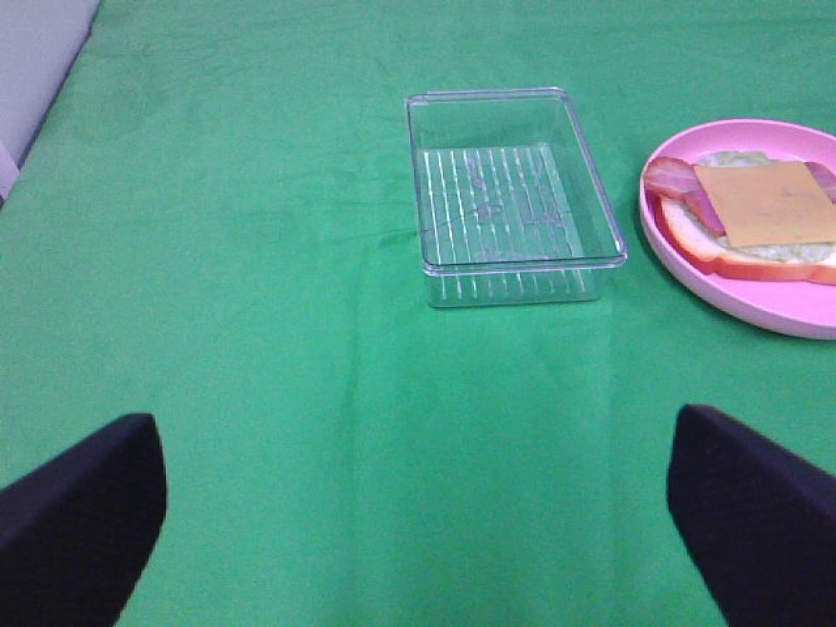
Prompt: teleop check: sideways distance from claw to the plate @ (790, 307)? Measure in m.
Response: 0.260 meters right

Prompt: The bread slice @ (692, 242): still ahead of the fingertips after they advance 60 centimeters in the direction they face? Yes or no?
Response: No

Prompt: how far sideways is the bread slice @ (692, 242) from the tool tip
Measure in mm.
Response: 201 millimeters right

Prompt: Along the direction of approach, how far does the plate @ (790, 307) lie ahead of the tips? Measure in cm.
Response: 30.3 centimeters

